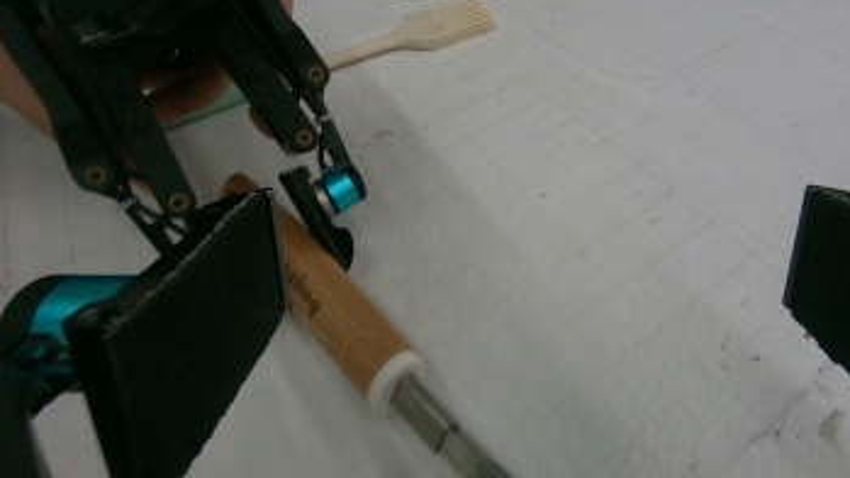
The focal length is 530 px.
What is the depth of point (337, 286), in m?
0.167
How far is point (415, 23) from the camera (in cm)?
30.2
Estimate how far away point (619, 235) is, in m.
0.200
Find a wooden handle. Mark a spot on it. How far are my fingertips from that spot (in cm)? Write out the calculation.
Where the fingertips would meet: pixel (518, 224), depth ≈ 11.2 cm
Wooden handle: pixel (361, 337), depth ≈ 15.3 cm
Ahead = object depth − fingertip depth = 15.3 − 11.2 = 4.1 cm
Right of the fingertips ≈ -4.2 cm
Down from the fingertips ≈ 3.6 cm
Distance = √(ahead² + right² + down²) = √(4.1² + (-4.2)² + 3.6²) = 6.9 cm
